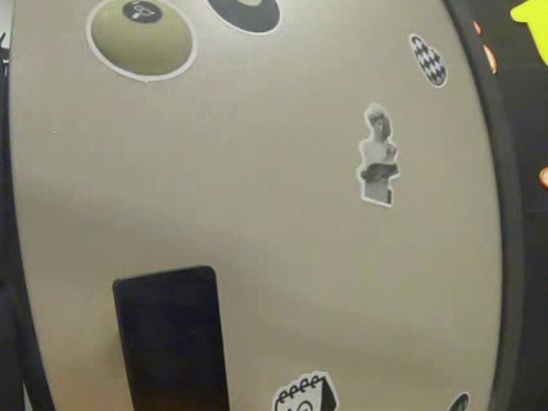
Question: I'd like the distance from the camera to the spot at [254, 18].
Answer: 15.4 cm

Question: Tell me if the spot at [318, 37] is nearer to the camera than 9.2 cm. Yes or no?
Answer: no

Question: What is the true 3D distance from the spot at [266, 32] to the spot at [330, 384]?
Answer: 15.8 cm

Question: Could you work out the distance between the spot at [361, 257] and the spot at [488, 30]?
Answer: 32.7 cm

Question: how far away is the spot at [488, 30] from the camera in this shot
Answer: 32.3 cm

Question: how far away is the spot at [330, 384] from the camera in this shot
Answer: 14.4 cm

Question: the camera and the spot at [266, 32] more than 30 cm apart? Yes or no?
Answer: no

Question: What's the spatial distance between the spot at [324, 339] and the spot at [254, 18]?
Answer: 14.5 cm

